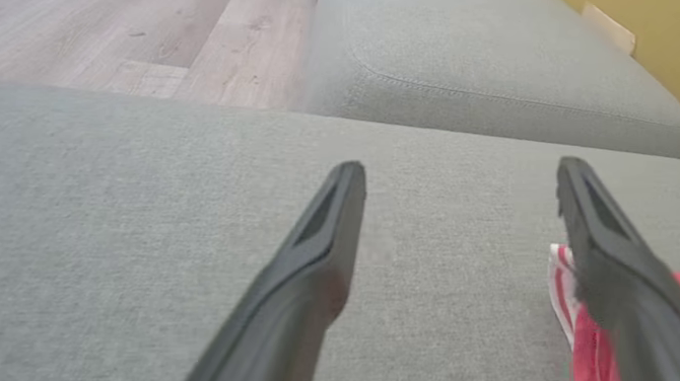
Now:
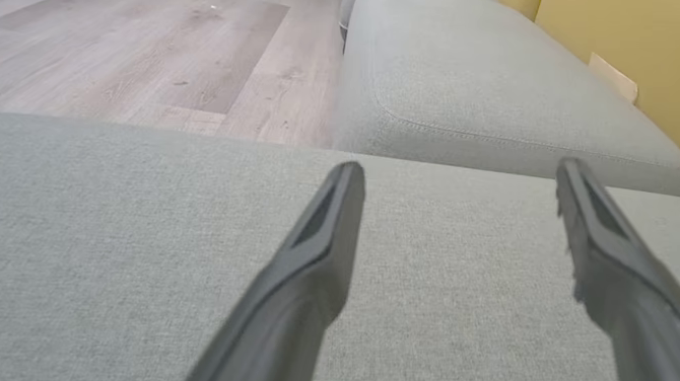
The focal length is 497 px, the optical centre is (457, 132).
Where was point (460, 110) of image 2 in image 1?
[447, 64]
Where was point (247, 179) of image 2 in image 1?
[187, 155]
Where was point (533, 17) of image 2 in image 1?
out of view
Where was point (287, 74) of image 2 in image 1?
[257, 24]
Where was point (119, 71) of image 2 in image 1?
[68, 21]
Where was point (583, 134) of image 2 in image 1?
[582, 90]
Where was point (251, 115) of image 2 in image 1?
[217, 69]
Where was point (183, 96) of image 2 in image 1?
[140, 49]
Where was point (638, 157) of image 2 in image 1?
[641, 115]
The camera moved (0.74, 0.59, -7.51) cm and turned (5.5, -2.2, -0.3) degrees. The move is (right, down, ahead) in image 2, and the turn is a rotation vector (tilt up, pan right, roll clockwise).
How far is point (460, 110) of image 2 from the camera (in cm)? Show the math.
Match in image 1: (447, 64)
Lens distortion: small
Without the rotation = (447, 64) rotated by (-5.5, 2.2, 0.3) degrees = (466, 112)
Disparity in x = 466 - 460 = 6 px, too small to triangulate
Depth ≈ 71.2 cm
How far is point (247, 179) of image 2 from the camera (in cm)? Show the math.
Match in image 1: (187, 155)
Lens distortion: small
Without the rotation = (187, 155) rotated by (-5.5, 2.2, 0.3) degrees = (209, 201)
Disparity in x = 209 - 247 = -38 px
Pixels from centre = 209 - 457 = -248 px
Depth = (focal length * move right - pixels from centre * move ahead) / disparity = (497 * 0.74 - (-248) * (-7.51)) / (-38) = (367.78 - 1862.48) / (-38) = -1494.7 / (-38) = 39.3 cm
